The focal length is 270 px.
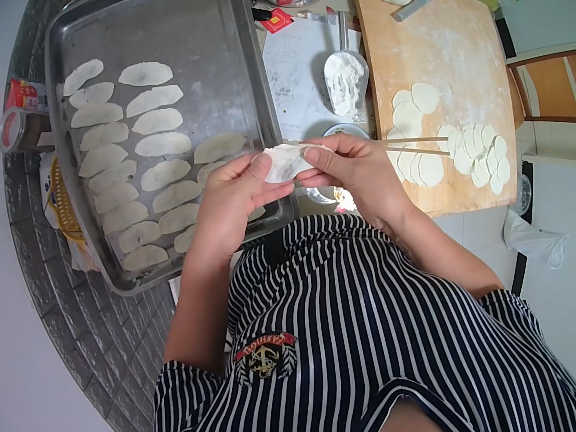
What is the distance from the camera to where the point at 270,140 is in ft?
1.632

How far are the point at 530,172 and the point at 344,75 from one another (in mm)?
2167

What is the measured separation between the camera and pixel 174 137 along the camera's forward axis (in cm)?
44.7

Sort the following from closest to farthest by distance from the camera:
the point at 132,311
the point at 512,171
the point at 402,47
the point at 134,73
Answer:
the point at 134,73 → the point at 402,47 → the point at 512,171 → the point at 132,311

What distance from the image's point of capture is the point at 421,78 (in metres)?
0.518

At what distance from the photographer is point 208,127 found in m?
0.472

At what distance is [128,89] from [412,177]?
0.627 metres

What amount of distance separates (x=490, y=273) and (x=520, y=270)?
8.134ft

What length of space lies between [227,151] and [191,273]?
0.275m

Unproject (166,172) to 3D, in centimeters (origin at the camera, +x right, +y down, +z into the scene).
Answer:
(-22.3, -8.2, 44.9)

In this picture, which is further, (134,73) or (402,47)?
(402,47)

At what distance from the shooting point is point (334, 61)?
503 mm

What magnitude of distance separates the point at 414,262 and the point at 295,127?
14.64 inches

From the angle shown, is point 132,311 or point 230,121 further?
point 132,311

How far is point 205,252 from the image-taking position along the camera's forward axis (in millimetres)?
284

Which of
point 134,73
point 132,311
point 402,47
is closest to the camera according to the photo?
point 134,73

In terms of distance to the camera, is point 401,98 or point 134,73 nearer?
point 134,73

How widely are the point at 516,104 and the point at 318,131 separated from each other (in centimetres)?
136.6

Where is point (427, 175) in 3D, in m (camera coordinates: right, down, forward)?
(0.329, -0.103, 0.571)

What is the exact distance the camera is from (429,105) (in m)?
0.534

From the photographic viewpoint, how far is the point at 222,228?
0.288m

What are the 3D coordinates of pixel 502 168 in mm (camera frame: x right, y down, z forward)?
(647, -162, 611)

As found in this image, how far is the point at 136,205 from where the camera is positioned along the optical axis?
0.444 m
